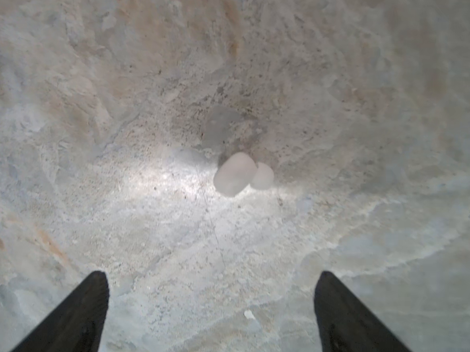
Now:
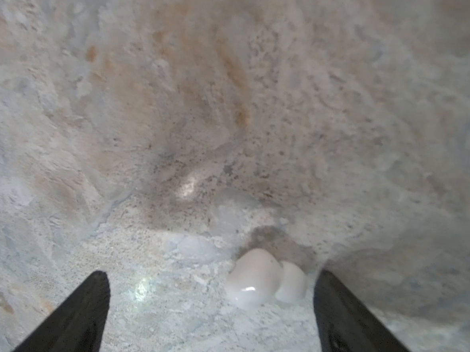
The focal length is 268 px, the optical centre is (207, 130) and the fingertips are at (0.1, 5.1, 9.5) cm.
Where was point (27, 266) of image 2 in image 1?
[27, 194]
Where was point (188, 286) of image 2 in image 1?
[179, 196]
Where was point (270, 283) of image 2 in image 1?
[247, 184]
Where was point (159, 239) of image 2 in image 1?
[158, 155]
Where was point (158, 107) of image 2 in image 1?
[170, 38]
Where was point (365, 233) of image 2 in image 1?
[314, 136]
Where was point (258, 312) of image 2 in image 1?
[235, 213]
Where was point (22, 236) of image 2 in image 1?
[27, 163]
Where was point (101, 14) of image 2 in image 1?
out of view
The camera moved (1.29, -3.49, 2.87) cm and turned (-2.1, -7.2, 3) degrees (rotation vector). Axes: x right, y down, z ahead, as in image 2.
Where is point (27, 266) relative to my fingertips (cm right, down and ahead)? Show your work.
Same point in image 1: (27, 194)
Lens distortion: small
With the camera's turn undone = (27, 194) rotated by (2.1, 7.2, -3) degrees = (76, 187)
Shift in y = 187 - 266 = -79 px
Pixels from centre = 187 - 130 = 57 px
Depth = (focal length · move down - pixels from centre · move ahead) / shift = (268 · (-3.49) - 57 · 2.87) / (-79) = (-935.32 - 163.59) / (-79) = -1098.91 / (-79) = 13.9 cm
Right of the camera ≈ -9.4 cm
Down from the camera ≈ 6.6 cm
From the fingertips = (right, down, depth) - fingertips = (-9.4, 6.6, 13.9) - (0.1, 5.1, 9.5) = (-9.5, 1.5, 4.4) cm
Between the fingers? no
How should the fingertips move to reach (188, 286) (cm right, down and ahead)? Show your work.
Same point in image 1: (179, 196)
Lens distortion: small
With the camera's turn undone = (179, 196) rotated by (2.1, 7.2, -3) degrees = (216, 186)
Shift in y = 186 - 286 = -100 px
Pixels from centre = 186 - 130 = 56 px
Depth = (focal length · move down - pixels from centre · move ahead) / shift = (268 · (-3.49) - 56 · 2.87) / (-100) = (-935.32 - 160.72) / (-100) = -1096.04 / (-100) = 11.0 cm
Right of the camera ≈ -0.8 cm
Down from the camera ≈ 6.0 cm
From the fingertips = (right, down, depth) - fingertips = (-0.8, 6.0, 11.0) - (0.1, 5.1, 9.5) = (-0.9, 0.9, 1.5) cm
Between the fingers? maybe
